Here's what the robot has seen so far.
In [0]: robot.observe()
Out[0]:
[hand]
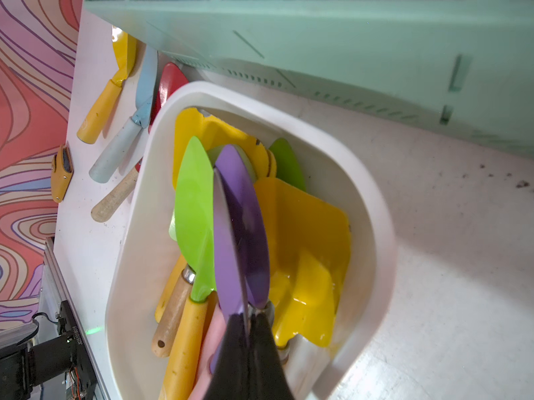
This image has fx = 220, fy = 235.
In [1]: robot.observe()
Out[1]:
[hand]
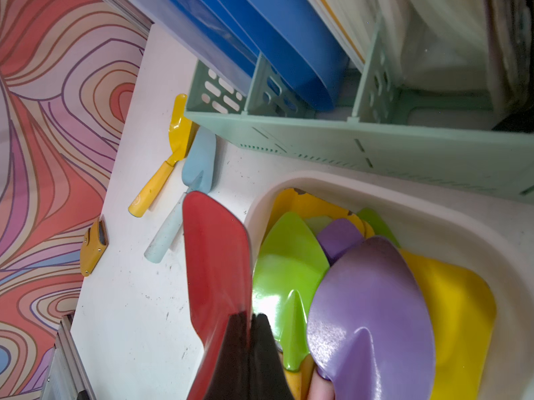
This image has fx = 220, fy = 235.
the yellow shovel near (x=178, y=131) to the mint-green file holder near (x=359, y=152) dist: 0.288 m
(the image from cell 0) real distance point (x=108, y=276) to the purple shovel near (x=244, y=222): 0.360 m
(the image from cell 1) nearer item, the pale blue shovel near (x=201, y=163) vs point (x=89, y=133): the pale blue shovel near (x=201, y=163)
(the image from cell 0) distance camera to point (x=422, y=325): 0.125 m
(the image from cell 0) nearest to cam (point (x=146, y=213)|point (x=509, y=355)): point (x=509, y=355)
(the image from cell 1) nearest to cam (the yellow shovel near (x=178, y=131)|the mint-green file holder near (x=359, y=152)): the mint-green file holder
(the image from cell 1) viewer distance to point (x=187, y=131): 0.330 m
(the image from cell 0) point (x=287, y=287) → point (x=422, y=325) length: 0.073 m
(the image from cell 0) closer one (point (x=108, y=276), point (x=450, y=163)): point (x=450, y=163)
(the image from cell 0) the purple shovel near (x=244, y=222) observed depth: 0.113 m
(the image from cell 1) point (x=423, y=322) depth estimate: 0.127 m
